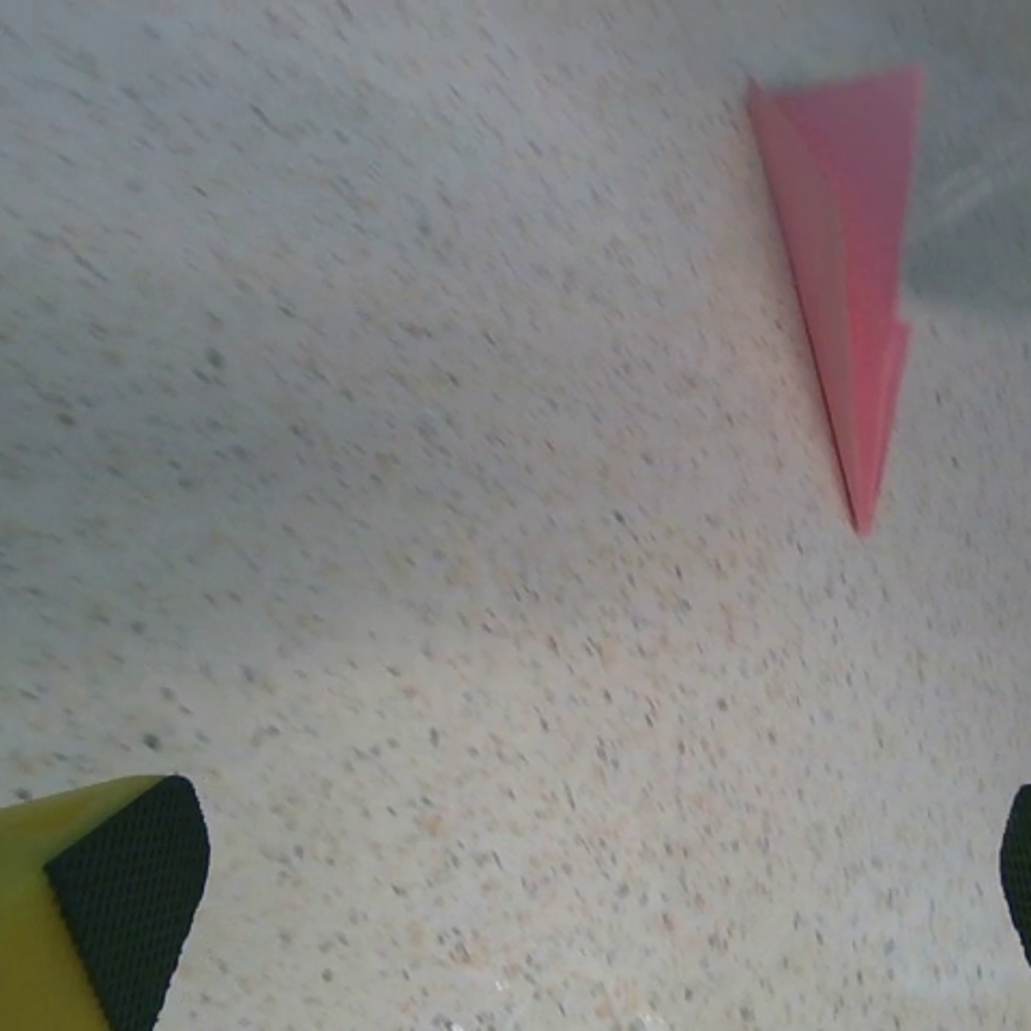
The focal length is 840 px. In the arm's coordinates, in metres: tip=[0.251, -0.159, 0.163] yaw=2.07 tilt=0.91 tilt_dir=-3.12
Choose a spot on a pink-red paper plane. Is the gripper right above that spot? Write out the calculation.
Pink-red paper plane: pixel (836, 140)
Going straight down, the gripper lands at: (308, 795)
Offset right in the picture ≈ 0.201 m
Offset up in the picture ≈ 0.286 m
Picture right, in the arm's axes = (cos(yaw), sin(yaw)) = (cos(2.07), sin(2.07)) = (-0.479, 0.878)
Picture up, in the arm's axes = (-sin(yaw), cos(yaw)) = (-0.878, -0.479)
Move = offset right × picture right + offset up × picture up = 0.201 × (-0.479, 0.878) + 0.286 × (-0.878, -0.479) = (-0.347, 0.039) m
New position = tip + move = (0.251, -0.159) + (-0.347, 0.039) = (-0.096, -0.120) m
Distance to move = √((-0.347)² + 0.039²) = 0.349 m
Lined up (within 0.02 m)? 0.349 ≥ 0.02, so no
